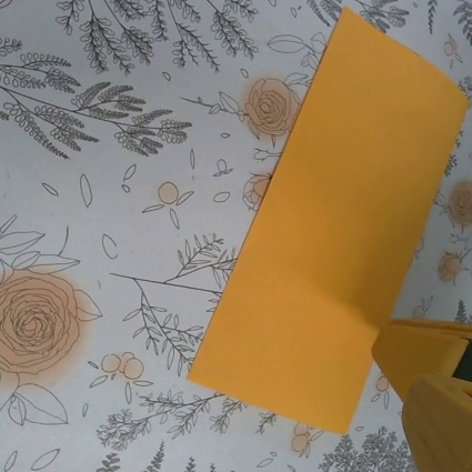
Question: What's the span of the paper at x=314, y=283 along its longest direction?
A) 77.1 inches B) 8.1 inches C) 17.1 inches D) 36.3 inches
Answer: B

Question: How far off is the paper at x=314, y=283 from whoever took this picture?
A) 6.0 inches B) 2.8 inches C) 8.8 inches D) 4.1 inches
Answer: C

